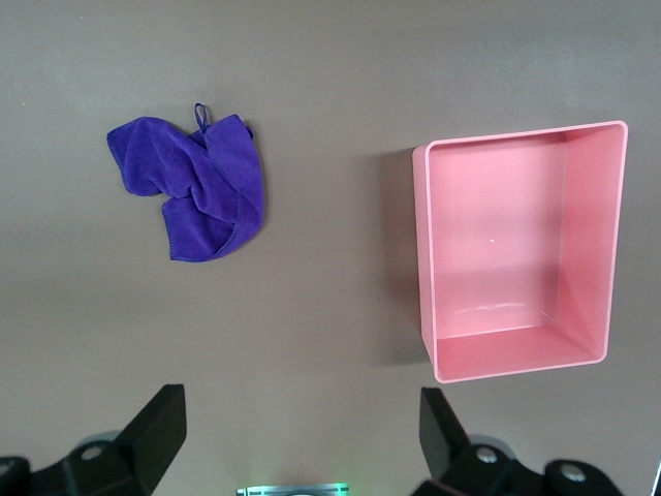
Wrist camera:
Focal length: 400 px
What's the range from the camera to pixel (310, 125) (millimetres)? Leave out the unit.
541
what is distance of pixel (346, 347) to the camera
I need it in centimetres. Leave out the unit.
63.2
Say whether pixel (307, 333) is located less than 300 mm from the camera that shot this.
No
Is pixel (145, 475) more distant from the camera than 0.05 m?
Yes
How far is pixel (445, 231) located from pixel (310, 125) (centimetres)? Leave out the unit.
24.6
